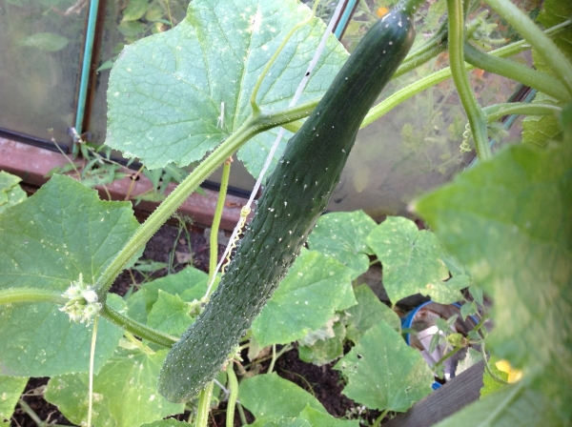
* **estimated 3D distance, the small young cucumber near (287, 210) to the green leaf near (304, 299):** 0.276 m
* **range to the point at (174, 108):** 0.509 m
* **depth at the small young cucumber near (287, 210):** 0.378 m
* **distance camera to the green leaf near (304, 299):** 0.641 m
